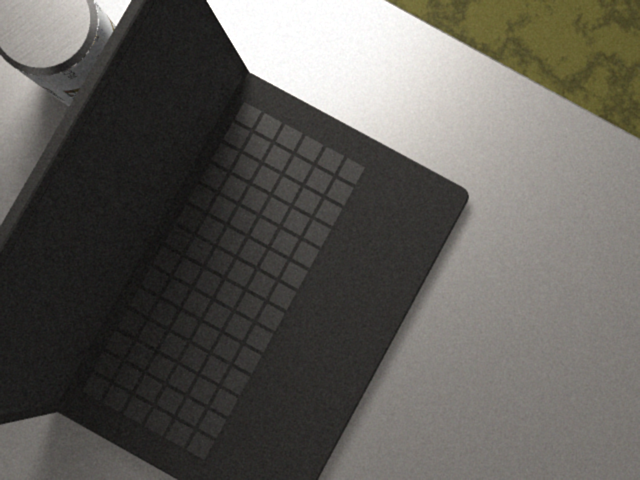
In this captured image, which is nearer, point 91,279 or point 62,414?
point 91,279

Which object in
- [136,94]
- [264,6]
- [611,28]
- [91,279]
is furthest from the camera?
[611,28]

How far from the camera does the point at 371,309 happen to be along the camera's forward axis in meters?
0.577

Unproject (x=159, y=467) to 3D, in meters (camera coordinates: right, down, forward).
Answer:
(-0.126, 0.178, 0.569)

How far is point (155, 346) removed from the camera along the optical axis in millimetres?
574

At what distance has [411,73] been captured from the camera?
60.2cm

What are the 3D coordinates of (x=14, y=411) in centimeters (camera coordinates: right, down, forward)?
(-21.1, 11.8, 50.1)

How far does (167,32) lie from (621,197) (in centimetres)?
38.4

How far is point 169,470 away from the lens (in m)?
0.569

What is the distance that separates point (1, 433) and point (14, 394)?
0.117m

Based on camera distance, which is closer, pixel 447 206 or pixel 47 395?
pixel 47 395

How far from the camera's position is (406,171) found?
584 millimetres

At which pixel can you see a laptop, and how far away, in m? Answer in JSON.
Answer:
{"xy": [208, 259], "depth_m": 0.579}

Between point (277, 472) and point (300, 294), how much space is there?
0.140m

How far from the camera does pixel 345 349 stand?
575 mm

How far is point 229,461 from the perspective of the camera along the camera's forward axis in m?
0.569

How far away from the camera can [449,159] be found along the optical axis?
59.7 centimetres

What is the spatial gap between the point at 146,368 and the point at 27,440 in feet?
0.374
